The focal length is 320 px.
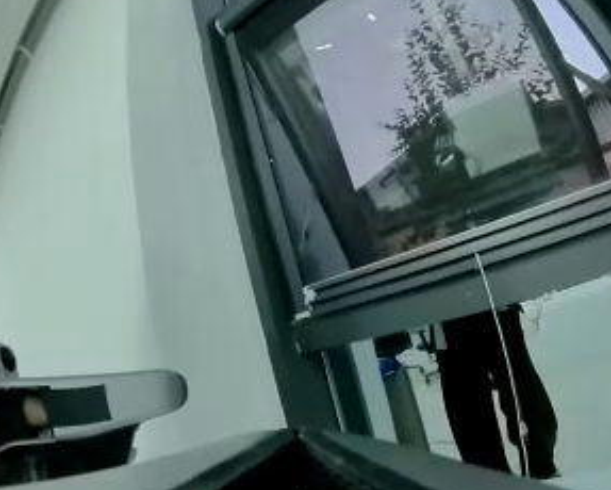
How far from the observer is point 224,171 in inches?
27.49

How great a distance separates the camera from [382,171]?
0.593 metres

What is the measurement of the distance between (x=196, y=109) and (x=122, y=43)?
217 mm

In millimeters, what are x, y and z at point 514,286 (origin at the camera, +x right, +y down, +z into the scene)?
(316, 58, 439)

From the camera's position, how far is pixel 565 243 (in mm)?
404

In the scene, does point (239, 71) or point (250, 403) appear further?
point (239, 71)

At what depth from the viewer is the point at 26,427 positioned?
107mm

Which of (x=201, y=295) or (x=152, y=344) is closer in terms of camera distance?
(x=152, y=344)

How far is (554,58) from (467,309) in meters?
0.446

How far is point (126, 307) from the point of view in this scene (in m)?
0.469

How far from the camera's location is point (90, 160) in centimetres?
59.3

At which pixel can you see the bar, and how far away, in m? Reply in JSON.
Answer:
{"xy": [505, 271], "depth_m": 0.448}

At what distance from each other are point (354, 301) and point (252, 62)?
0.644 meters

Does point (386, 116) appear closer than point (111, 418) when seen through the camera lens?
No

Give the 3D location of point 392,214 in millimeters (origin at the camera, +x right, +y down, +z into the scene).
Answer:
(159, -57, 578)

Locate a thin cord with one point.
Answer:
[497, 348]

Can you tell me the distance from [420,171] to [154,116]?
0.506 m

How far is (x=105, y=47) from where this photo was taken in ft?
2.048

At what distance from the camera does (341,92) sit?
64.6 centimetres
